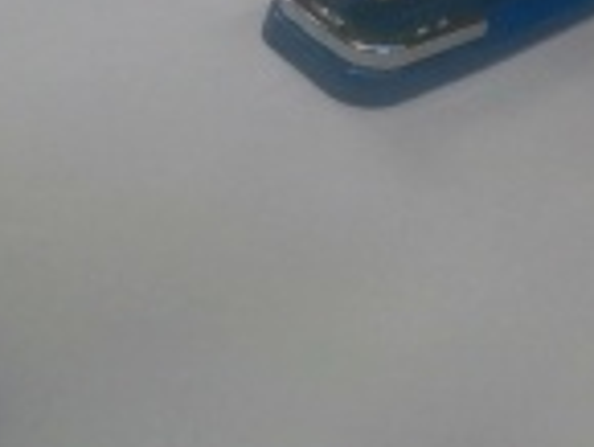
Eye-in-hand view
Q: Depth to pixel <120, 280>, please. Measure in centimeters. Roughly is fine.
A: 20 centimeters.
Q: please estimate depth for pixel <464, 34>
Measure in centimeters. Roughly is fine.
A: 27 centimeters.
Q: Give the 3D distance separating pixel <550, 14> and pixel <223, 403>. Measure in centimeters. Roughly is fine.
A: 18 centimeters.
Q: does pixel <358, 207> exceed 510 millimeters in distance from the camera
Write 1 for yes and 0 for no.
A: 0
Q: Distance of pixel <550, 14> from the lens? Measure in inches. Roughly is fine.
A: 11 inches.
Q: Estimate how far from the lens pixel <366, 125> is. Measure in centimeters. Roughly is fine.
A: 25 centimeters.
